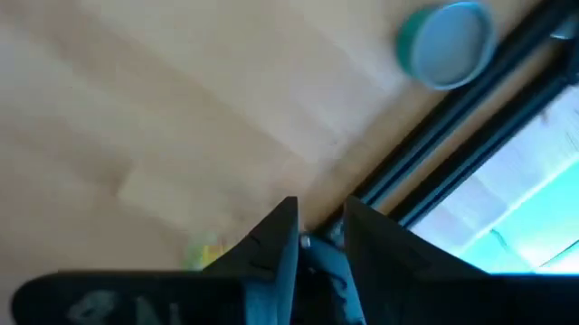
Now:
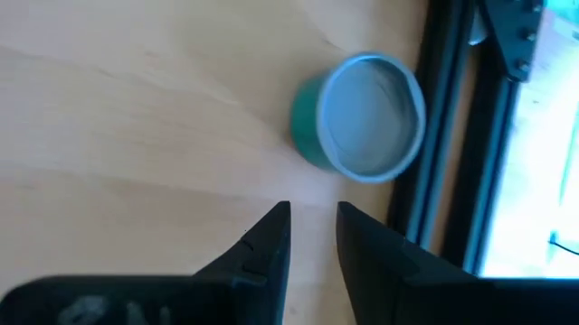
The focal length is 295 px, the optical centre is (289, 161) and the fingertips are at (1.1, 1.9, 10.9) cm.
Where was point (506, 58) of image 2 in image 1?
[571, 62]
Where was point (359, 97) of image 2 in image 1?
[452, 31]
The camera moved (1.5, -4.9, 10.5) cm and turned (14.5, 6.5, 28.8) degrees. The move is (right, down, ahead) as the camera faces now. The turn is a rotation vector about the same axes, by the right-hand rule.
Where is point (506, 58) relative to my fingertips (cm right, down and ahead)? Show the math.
Same point in image 1: (571, 62)
Lens distortion: small
Without the rotation = (571, 62) rotated by (-14.5, -6.5, -28.8) degrees = (443, 48)
Disparity in x = 443 − 506 = -63 px
Pixels from centre = 443 − 289 = 154 px
Depth = (focal length × move right − pixels from centre × move ahead) ÷ disparity = (295 × 1.5 − 154 × 10.5) ÷ (-63) = (442.5 − 1617) ÷ (-63) = -1174.5 ÷ (-63) = 18.6 cm
Right of the camera ≈ 13.8 cm
Down from the camera ≈ -6.6 cm
From the fingertips = (right, down, depth) − fingertips = (13.8, -6.6, 18.6) − (1.1, 1.9, 10.9) = (12.7, -8.5, 7.7) cm
Between the fingers? no
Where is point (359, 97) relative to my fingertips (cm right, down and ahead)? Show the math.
Same point in image 1: (452, 31)
Lens distortion: small, but the parallax is too slight for a reliable depth
Estimated depth ≈ 14.5 cm
Right of the camera = (x − centre x) × depth ÷ focal length = (359 − 289) × 14.5 ÷ 295 = 3.4 cm
Down from the camera = (y − centre y) × depth ÷ focal length = (97 − 161) × 14.5 ÷ 295 = -3.1 cm
From the fingertips = (right, down, depth) − fingertips = (3.4, -3.1, 14.5) − (1.1, 1.9, 10.9) = (2.3, -5.0, 3.6) cm
Between the fingers? no
